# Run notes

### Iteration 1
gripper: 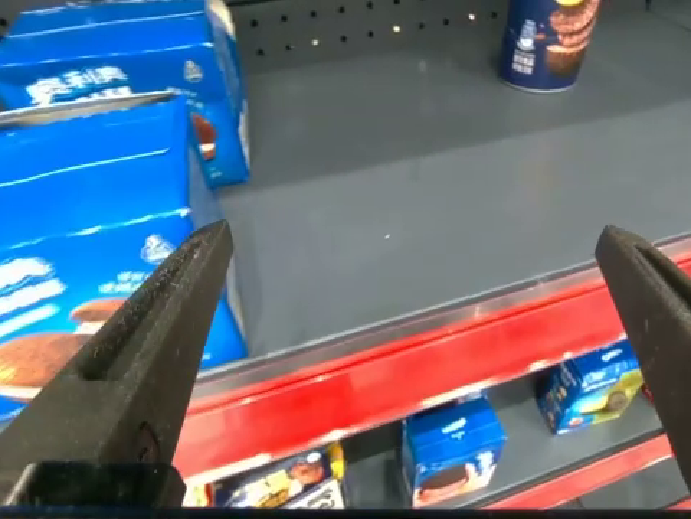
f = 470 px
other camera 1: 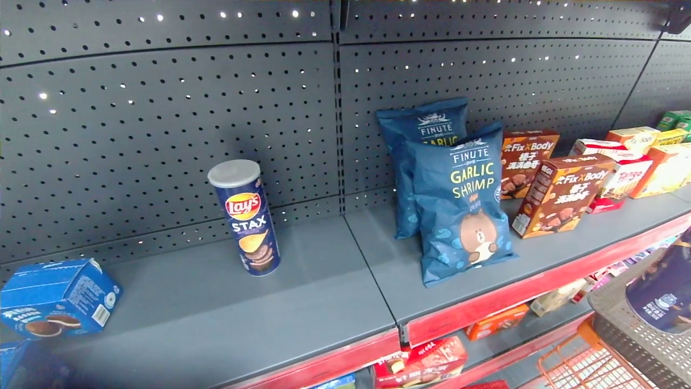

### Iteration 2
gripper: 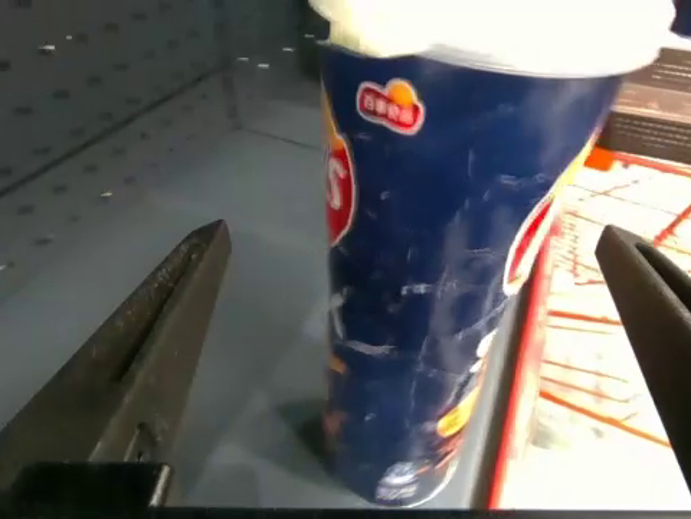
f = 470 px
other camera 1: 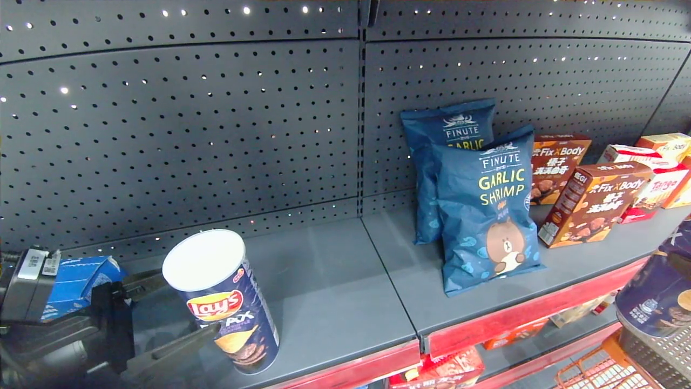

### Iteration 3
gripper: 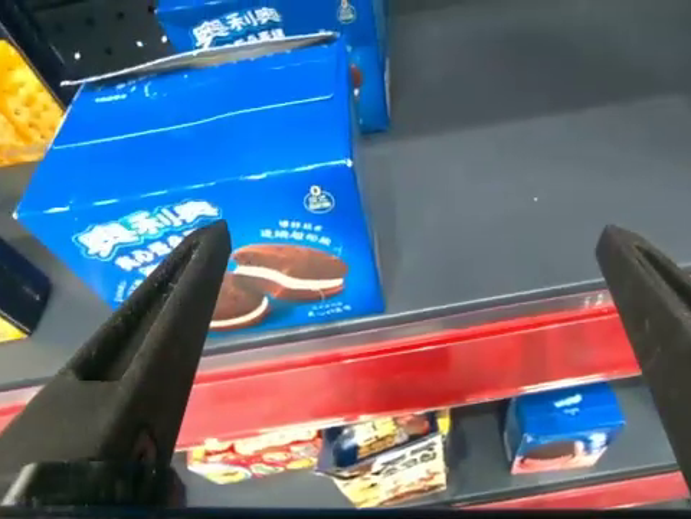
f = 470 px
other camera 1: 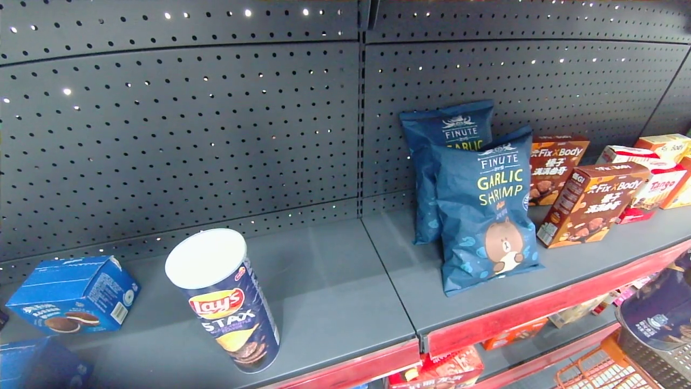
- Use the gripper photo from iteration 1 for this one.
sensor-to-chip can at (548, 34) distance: 321mm
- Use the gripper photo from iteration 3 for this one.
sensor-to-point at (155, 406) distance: 83mm
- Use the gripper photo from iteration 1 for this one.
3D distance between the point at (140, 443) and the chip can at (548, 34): 352mm
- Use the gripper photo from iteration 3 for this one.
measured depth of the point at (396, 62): 324mm
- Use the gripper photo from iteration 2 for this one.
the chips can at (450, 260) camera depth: 107mm
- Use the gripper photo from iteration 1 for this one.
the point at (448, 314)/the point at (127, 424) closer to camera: the point at (127, 424)
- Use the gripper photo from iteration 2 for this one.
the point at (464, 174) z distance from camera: 92mm
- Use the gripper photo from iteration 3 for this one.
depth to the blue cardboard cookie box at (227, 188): 150mm
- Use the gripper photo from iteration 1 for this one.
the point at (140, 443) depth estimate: 77mm
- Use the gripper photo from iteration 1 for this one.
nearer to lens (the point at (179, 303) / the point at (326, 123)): the point at (179, 303)
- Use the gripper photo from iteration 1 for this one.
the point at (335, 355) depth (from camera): 211mm
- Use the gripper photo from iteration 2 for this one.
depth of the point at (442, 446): 169mm
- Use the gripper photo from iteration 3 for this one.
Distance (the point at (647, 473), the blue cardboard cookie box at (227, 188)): 553mm
